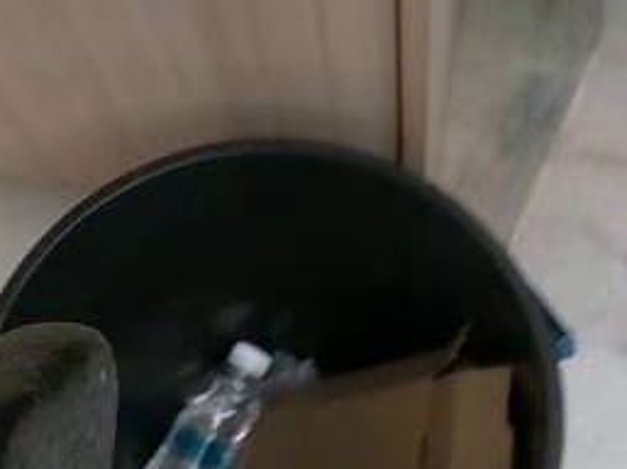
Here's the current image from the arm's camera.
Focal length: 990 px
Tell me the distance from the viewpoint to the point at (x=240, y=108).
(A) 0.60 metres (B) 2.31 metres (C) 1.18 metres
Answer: A
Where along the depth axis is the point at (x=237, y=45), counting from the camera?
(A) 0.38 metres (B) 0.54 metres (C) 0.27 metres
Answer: B
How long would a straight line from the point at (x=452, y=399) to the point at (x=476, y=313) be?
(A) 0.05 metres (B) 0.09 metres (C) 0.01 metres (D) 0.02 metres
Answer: A
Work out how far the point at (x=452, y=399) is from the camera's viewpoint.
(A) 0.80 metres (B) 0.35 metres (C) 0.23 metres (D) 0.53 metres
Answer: D
